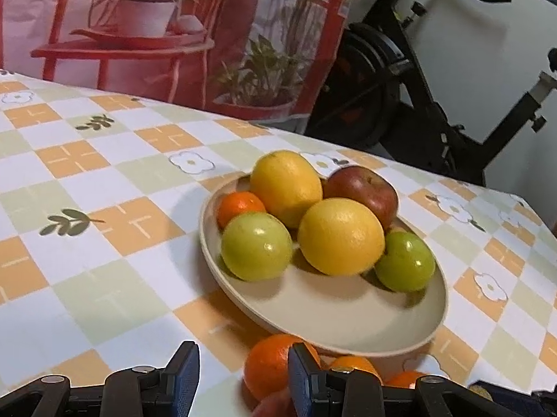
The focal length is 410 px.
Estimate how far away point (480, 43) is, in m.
1.156
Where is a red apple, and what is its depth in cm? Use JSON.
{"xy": [362, 193], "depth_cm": 31.1}
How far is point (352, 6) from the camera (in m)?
1.212
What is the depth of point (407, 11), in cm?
110.8
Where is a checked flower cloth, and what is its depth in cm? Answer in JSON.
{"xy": [28, 224], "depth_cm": 27.4}
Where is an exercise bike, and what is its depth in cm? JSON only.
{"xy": [411, 77], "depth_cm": 117.5}
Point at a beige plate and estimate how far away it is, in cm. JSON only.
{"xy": [333, 317], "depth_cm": 27.4}
